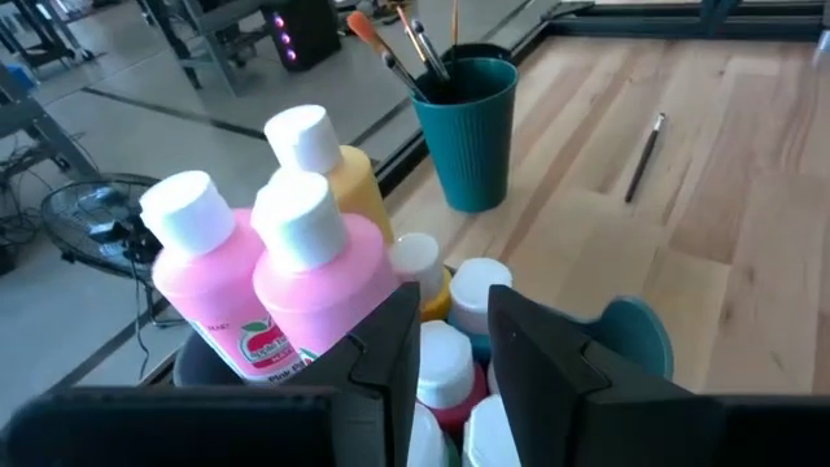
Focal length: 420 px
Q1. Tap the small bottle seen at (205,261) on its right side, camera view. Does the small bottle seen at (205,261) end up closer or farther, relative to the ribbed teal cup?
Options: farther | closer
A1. farther

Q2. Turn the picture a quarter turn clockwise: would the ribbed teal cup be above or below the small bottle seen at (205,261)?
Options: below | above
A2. below

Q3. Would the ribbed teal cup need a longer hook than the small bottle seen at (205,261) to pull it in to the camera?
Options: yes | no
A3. yes

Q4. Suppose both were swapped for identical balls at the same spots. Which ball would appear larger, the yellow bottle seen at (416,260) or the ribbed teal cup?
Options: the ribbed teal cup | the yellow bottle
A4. the yellow bottle

